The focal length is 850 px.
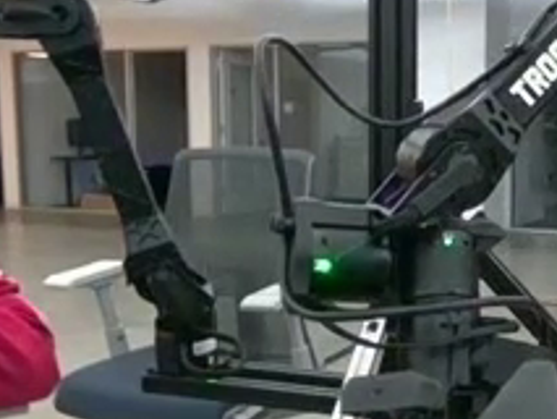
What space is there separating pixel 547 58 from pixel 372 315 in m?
0.213

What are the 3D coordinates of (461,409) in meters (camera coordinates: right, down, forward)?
(0.119, 0.131, 0.535)

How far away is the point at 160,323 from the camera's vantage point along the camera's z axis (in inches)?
35.20

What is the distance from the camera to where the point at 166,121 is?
5.201 meters

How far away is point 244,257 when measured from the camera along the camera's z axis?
243.1 centimetres

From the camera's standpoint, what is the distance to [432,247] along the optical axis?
1.856 ft

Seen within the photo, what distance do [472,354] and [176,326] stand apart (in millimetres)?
413

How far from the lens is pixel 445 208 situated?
55.9 centimetres

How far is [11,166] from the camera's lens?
4951 millimetres

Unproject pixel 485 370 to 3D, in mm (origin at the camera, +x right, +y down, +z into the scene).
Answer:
(136, 106, 540)

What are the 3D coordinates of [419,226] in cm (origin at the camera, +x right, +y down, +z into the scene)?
(9.7, 1.1, 56.7)

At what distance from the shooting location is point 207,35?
5100 millimetres

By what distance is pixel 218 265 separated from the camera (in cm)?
246.8

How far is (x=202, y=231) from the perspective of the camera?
2.495 m
